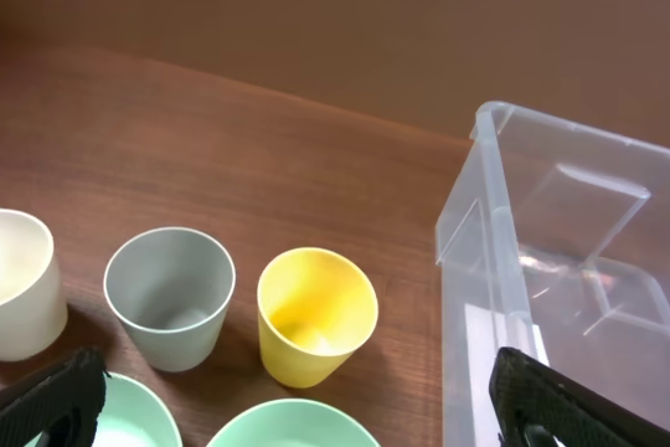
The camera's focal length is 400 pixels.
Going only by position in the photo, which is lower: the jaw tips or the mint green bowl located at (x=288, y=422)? The mint green bowl located at (x=288, y=422).
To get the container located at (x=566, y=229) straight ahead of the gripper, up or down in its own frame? Down.
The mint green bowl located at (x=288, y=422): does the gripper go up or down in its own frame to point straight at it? Down.
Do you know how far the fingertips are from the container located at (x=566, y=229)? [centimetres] 42.5cm.
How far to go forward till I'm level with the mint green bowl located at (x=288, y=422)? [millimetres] 101mm.
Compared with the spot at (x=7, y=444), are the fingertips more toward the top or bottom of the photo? Top.
